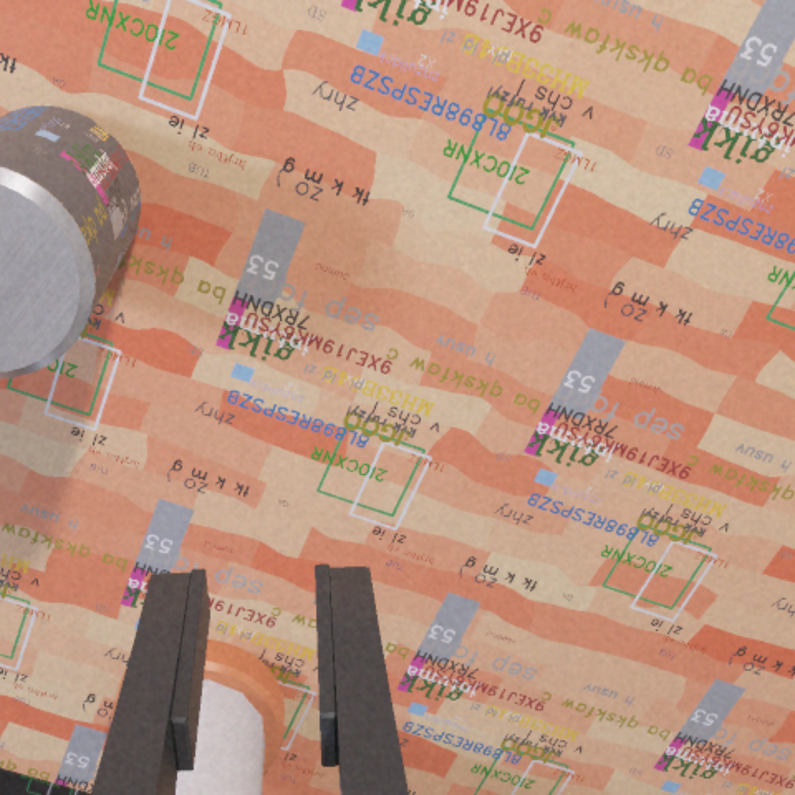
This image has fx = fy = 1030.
I need the offset from my fingertips to the can along my own left/right, up/down and forward/back axes. Report lengths in inches. Return JSON. Positive means right and down and forward.
Answer:
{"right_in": -3.4, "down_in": -0.1, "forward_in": 6.8}
Tell me whether the jaws would still fall short of the spot at pixel (x=370, y=386) once pushed 20 inches along their axis. Return JSON.
Answer:
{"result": false}
pointing line of jaws within 1 inch of the spot at pixel (x=250, y=62)
Return JSON.
Answer:
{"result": false}
how far do I still have to push forward to be even with the spot at pixel (x=250, y=62)
Report lengths in inches. Return JSON.
Answer:
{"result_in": 11.1}
Relative to the gripper, how far over to the left or right is the spot at pixel (x=370, y=386) (inches)? Return JSON. Use signs: + is right.
Answer:
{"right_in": 1.6}
